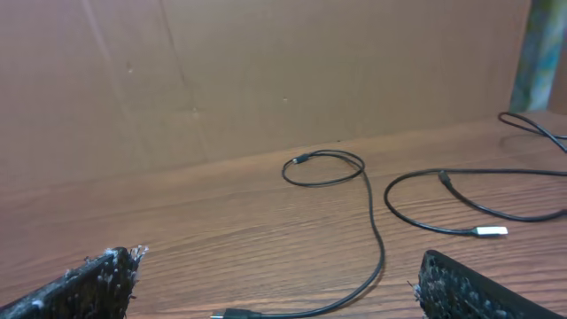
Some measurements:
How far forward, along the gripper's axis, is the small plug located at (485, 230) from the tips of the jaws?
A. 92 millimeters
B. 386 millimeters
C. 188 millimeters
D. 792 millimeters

C

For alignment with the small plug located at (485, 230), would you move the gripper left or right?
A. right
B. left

A

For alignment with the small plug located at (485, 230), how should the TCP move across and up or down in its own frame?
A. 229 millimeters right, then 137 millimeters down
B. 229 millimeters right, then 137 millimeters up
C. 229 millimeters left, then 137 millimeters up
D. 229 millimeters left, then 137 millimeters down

A

